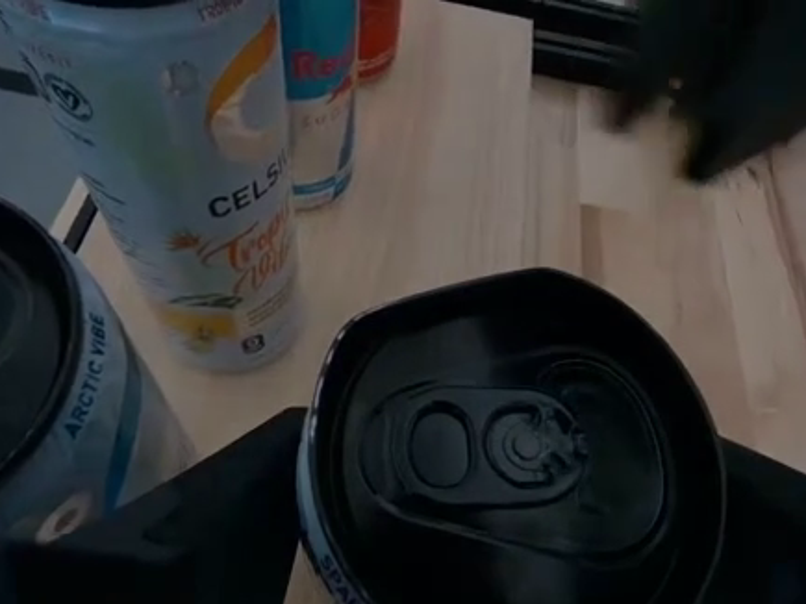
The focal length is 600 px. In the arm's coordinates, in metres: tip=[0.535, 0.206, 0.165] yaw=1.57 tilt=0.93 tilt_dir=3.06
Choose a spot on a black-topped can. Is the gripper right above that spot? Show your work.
Black-topped can: pixel (510, 454)
Where the gripper would land: (491, 444)
Gap right in the picture ≈ -0.002 m
Gap up in the picture ≈ -0.011 m
Picture right, in the arm's axes = (cos(yaw), sin(yaw)) = (cos(1.57), sin(1.57)) = (0.001, 1.000)
Picture up, in the arm's axes = (-sin(yaw), cos(yaw)) = (-1.000, 0.001)
Move = gap right × picture right + gap up × picture up = -0.002 × (0.001, 1.000) + (-0.011) × (-1.000, 0.001) = (0.011, -0.002) m
Goal = tip + move = (0.535, 0.206) + (0.011, -0.002) = (0.546, 0.204) m
Distance to move = √(0.011² + (-0.002)²) = 0.011 m
Lined up (within 0.02 m)? 0.011 < 0.02, so yes
